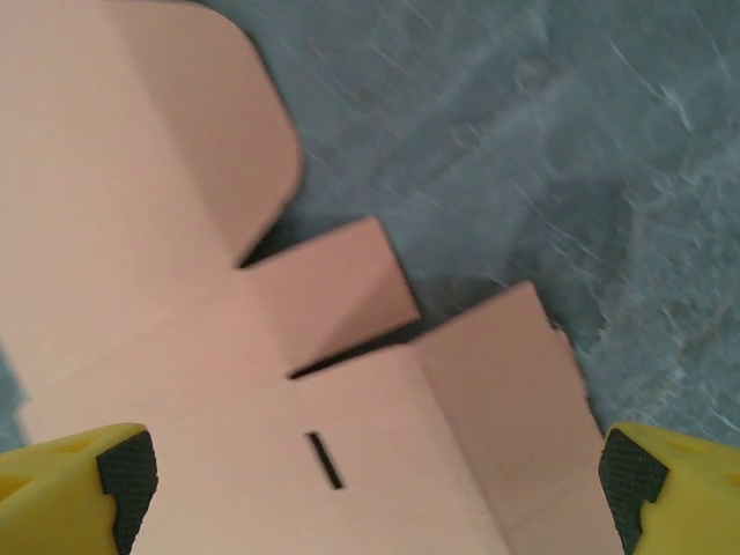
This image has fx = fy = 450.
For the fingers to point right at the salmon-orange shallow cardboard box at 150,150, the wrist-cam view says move up.
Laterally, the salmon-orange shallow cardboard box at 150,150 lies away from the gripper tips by 0.08 m left.
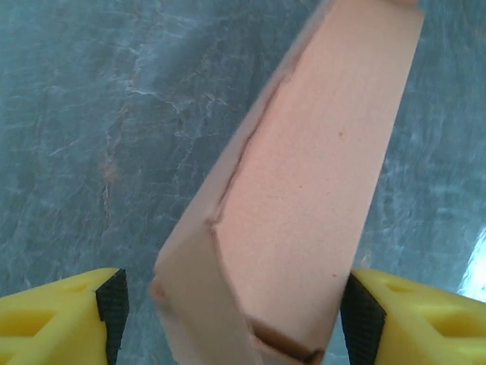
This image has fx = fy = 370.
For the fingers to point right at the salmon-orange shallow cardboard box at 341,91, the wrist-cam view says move up.
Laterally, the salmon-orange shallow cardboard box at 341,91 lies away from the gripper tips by 0.03 m right.
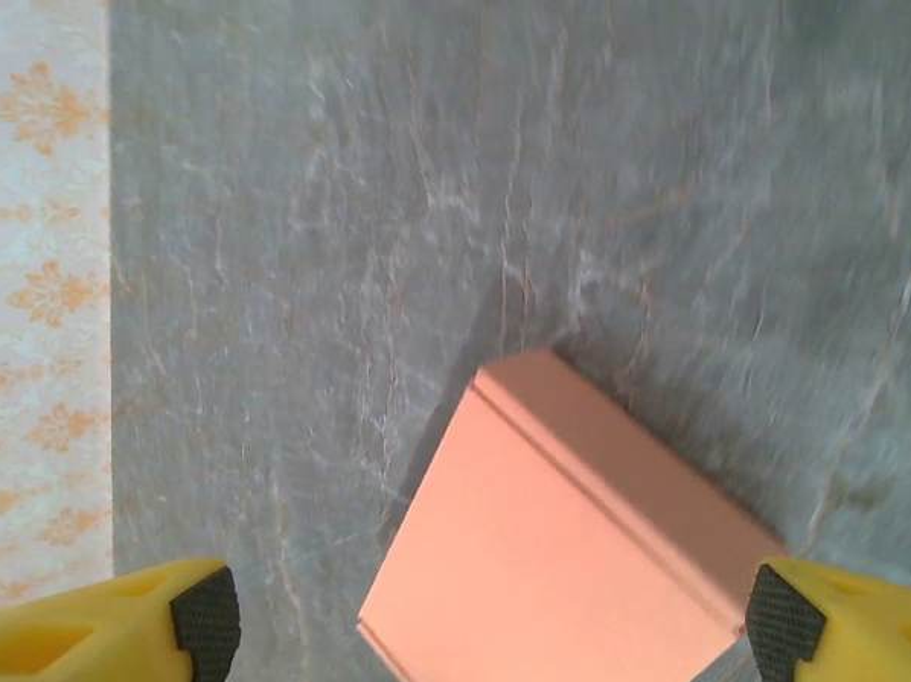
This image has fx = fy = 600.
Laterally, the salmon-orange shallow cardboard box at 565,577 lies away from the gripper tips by 0.02 m right.
